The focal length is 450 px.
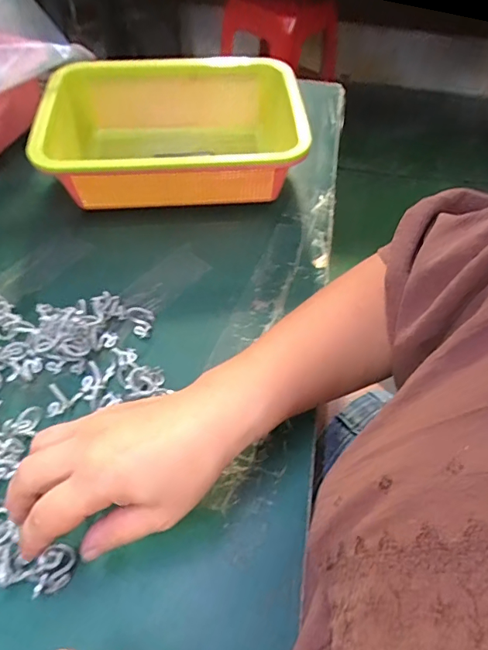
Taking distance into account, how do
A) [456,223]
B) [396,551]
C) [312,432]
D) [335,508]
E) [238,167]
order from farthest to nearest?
[238,167], [312,432], [456,223], [335,508], [396,551]

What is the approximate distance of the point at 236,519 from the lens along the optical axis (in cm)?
31.2

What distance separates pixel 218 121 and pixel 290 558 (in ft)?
1.592

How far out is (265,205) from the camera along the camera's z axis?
49.4cm

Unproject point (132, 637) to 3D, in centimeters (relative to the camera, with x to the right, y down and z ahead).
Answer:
(-6.9, 19.5, 28.3)

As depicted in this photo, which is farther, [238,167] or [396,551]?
[238,167]

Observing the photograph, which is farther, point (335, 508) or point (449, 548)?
point (335, 508)

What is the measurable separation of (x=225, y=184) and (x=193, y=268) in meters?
0.089

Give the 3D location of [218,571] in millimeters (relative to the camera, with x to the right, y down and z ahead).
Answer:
(-16, 161, 296)

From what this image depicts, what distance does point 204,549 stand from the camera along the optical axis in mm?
300

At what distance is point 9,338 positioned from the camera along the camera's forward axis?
0.382 m

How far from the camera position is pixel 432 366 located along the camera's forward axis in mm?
235

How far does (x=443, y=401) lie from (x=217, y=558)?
7.21 inches

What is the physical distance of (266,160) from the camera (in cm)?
42.1

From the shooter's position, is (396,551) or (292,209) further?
(292,209)

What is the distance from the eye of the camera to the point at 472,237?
270mm

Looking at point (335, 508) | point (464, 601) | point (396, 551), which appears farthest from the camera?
point (335, 508)

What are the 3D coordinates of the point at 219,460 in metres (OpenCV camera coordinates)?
(-0.013, 0.075, 0.250)

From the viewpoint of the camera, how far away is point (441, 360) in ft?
0.756

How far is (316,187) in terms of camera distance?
1.664 feet

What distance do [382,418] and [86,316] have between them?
25.7 cm

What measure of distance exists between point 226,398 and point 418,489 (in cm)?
11.1

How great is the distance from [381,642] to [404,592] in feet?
0.071
